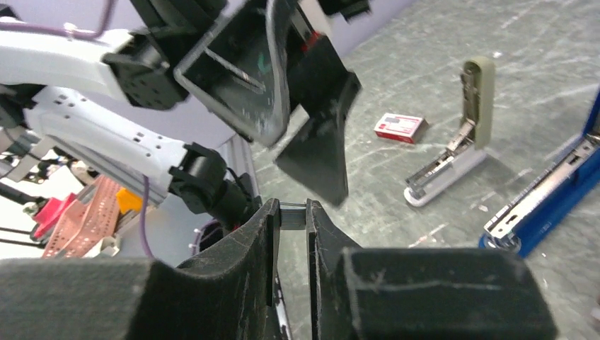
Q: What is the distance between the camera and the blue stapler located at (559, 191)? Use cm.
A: 27.6
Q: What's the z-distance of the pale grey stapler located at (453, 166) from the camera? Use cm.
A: 34.5
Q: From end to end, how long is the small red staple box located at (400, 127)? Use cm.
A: 7.3
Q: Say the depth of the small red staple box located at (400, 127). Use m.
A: 0.442
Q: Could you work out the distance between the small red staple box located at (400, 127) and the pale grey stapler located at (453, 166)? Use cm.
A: 11.6
